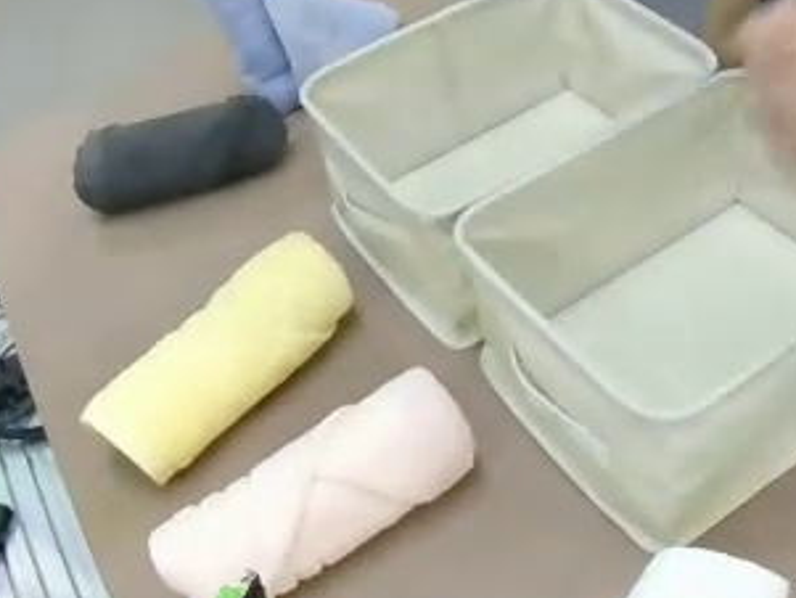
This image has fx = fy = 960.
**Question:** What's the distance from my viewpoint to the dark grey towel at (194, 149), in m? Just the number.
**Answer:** 0.852

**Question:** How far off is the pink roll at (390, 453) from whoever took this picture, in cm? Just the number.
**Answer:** 60.2

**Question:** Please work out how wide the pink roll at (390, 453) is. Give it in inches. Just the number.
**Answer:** 3.1

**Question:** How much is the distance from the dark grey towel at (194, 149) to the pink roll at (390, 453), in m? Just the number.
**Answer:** 0.417

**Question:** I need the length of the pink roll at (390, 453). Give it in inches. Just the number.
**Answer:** 8.5

